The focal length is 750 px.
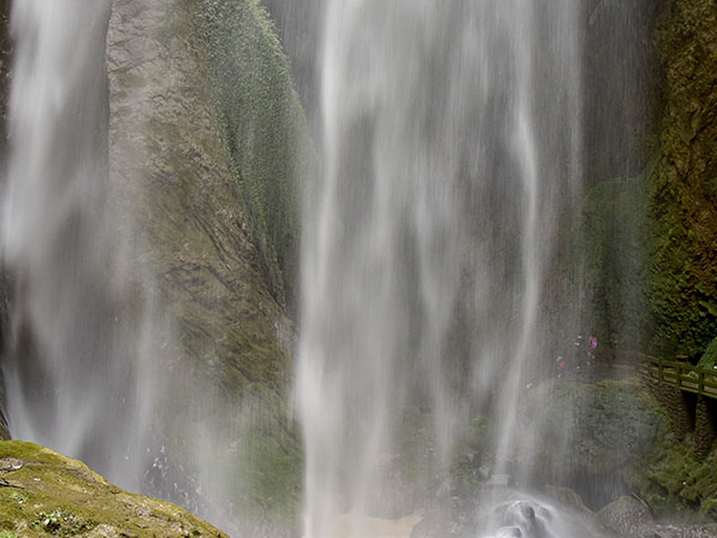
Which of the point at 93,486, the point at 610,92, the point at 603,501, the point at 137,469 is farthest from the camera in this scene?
the point at 610,92

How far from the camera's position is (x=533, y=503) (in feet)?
49.9

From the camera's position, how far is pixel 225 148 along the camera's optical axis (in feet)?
55.4

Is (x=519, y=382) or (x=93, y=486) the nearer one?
(x=93, y=486)

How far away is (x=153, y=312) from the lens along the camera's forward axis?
1438 cm

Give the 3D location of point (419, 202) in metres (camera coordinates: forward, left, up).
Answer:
(19.83, -1.63, 1.75)

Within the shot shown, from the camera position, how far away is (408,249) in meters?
19.8

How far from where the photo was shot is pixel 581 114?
62.6 feet

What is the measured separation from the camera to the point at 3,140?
10.9 m

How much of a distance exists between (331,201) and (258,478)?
7701mm

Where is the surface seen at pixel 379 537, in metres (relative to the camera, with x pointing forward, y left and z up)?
(14.74, -0.44, -5.17)

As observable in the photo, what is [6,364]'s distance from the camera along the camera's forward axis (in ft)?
32.8

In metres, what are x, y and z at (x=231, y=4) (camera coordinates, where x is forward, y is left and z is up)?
(18.83, 3.06, 6.49)

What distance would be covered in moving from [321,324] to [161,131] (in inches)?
224

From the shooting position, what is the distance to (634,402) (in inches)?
644

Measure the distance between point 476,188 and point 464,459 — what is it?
7120 mm

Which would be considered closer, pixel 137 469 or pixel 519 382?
pixel 137 469

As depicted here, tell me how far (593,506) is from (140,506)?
13454 mm

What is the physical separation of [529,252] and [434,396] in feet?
15.0

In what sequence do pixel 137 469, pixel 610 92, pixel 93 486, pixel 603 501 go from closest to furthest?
1. pixel 93 486
2. pixel 137 469
3. pixel 603 501
4. pixel 610 92

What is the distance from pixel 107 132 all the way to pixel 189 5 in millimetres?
4388

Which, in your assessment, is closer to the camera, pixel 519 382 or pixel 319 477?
pixel 319 477

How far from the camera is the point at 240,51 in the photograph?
60.9ft
